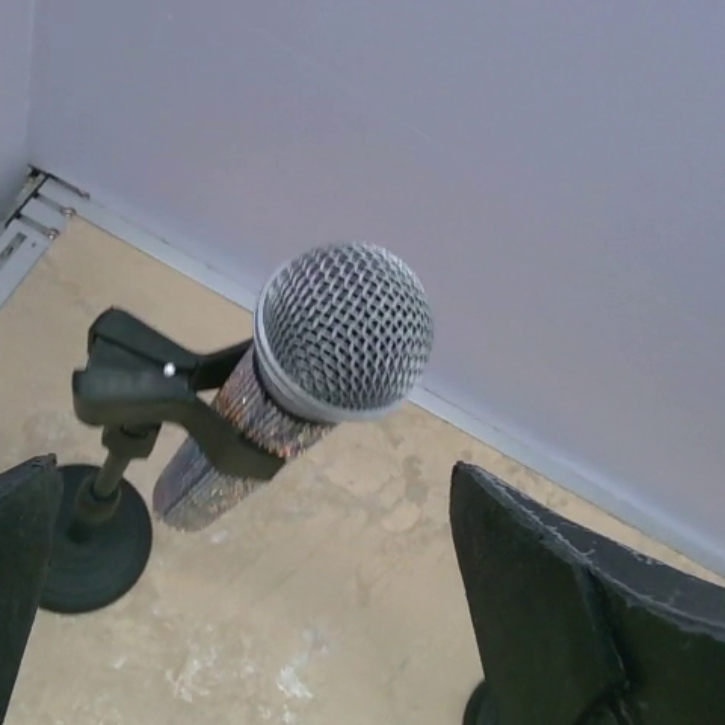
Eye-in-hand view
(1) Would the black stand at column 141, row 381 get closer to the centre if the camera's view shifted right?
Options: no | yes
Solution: no
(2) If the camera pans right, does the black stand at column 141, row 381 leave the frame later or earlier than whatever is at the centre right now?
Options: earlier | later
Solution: earlier
